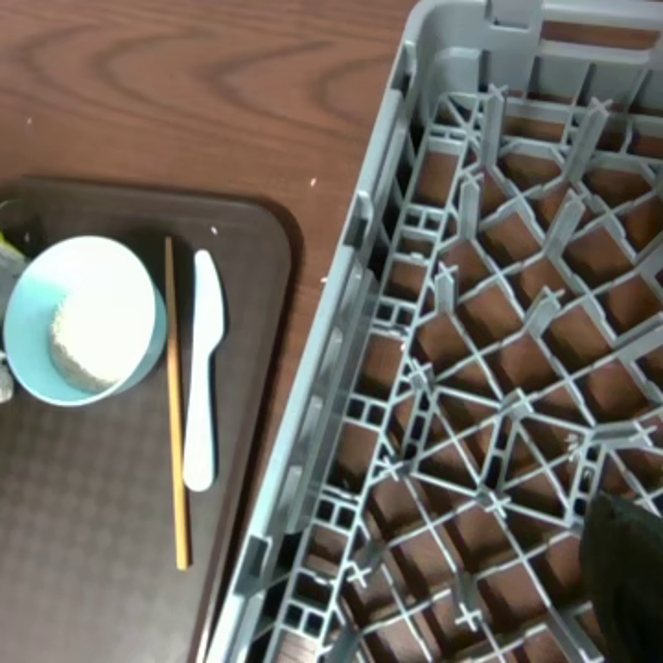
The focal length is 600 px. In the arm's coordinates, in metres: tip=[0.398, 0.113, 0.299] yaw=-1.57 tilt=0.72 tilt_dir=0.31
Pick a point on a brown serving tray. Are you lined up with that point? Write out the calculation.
Brown serving tray: at (52, 470)
Going straight down, the gripper lands at: (407, 497)
Error right in the picture ≈ -0.261 m
Error up in the picture ≈ 0.017 m
Picture right, in the arm's axes = (cos(yaw), sin(yaw)) = (cos(-1.57), sin(-1.57)) = (0.001, -1.000)
Picture up, in the arm's axes = (-sin(yaw), cos(yaw)) = (1.000, 0.001)
Move = error right × picture right + error up × picture up = -0.261 × (0.001, -1.000) + 0.017 × (1.000, 0.001) = (0.017, 0.261) m
New position = tip + move = (0.398, 0.113) + (0.017, 0.261) = (0.415, 0.374) m
Distance to move = √(0.017² + 0.261²) = 0.262 m
Lined up (within 0.02 m)? 0.262 ≥ 0.02, so no
